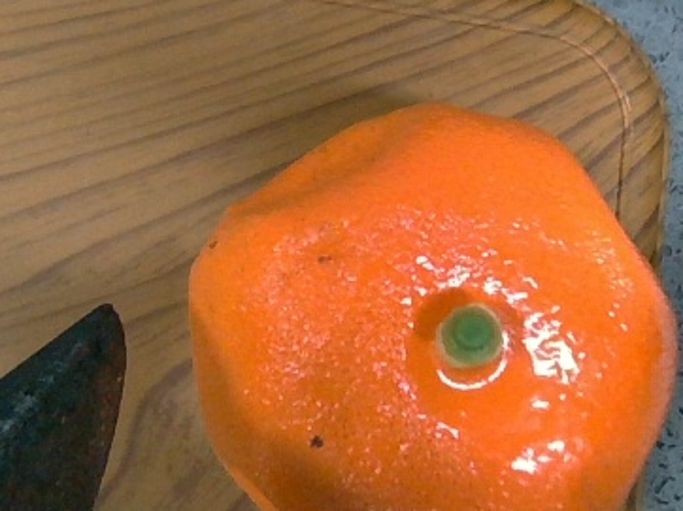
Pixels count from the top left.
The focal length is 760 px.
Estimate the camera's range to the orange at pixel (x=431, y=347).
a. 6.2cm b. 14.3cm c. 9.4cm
c.
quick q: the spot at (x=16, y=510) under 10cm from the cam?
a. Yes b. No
a.
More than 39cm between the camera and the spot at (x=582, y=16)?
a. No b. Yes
a.
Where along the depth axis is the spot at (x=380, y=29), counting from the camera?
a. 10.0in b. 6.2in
b.
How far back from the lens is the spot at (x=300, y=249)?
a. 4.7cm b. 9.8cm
b.
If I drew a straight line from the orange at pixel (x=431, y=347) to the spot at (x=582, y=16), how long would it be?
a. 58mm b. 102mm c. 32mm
b.
